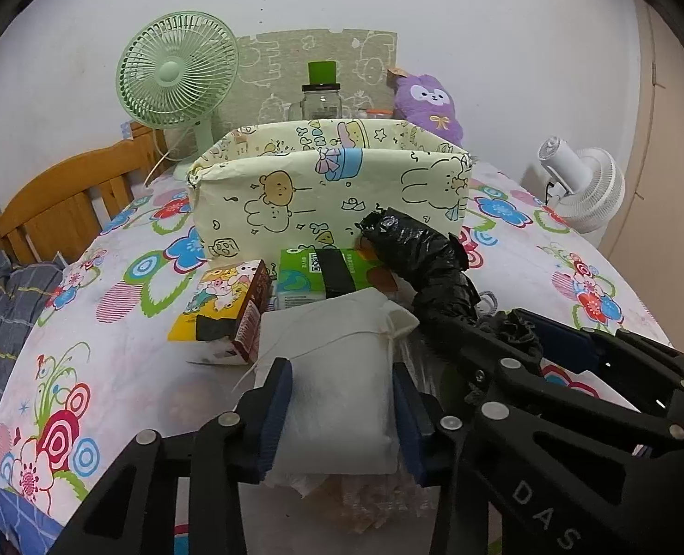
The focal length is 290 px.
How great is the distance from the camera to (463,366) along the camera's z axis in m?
0.10

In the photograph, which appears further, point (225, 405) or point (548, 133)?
point (548, 133)

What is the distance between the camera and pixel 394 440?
88mm

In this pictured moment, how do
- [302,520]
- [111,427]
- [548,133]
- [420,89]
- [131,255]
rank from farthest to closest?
[548,133], [420,89], [131,255], [111,427], [302,520]

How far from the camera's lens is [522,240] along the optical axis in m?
0.27

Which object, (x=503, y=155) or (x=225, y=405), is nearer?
(x=225, y=405)

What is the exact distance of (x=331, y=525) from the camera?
91 mm

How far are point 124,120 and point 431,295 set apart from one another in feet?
2.57

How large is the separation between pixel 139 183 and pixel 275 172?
0.67 meters

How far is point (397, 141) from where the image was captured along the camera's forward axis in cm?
29.4

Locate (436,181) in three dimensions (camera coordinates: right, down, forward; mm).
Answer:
(64, -65, 178)

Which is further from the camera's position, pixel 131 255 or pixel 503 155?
pixel 503 155

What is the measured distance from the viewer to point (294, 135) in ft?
0.91

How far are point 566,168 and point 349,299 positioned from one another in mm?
768

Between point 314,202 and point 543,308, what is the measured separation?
197 mm

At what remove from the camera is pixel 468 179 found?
0.18 meters

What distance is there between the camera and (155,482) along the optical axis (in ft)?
0.15

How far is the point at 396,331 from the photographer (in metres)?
0.12

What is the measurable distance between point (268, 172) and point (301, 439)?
0.14 m

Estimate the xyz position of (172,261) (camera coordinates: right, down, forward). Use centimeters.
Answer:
(-16.9, -1.8, 24.9)

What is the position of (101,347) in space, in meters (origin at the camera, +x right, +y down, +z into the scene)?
(-0.193, 0.053, 0.163)

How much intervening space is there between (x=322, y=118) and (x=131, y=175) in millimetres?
517

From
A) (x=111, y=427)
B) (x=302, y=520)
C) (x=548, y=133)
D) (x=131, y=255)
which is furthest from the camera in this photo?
(x=548, y=133)
